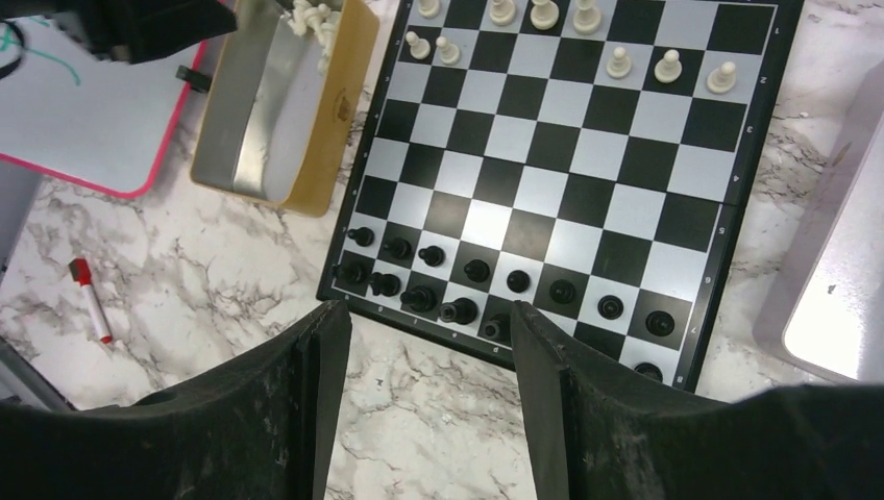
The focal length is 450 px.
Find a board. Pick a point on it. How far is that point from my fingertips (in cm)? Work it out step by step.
Where the fingertips would meet: at (428, 310), depth ≈ 14.9 cm
Board: at (560, 171), depth ≈ 31.4 cm
Forward = object depth - fingertip depth = 31.4 - 14.9 = 16.5 cm
Right of the fingertips ≈ 8.6 cm
Down from the fingertips ≈ -7.5 cm
Distance = √(forward² + right² + down²) = √(16.5² + 8.6² + (-7.5)²) = 20.1 cm
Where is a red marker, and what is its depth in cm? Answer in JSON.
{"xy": [81, 273], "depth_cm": 49.2}
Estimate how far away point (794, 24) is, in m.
0.275
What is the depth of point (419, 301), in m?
0.327
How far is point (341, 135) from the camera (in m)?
0.388
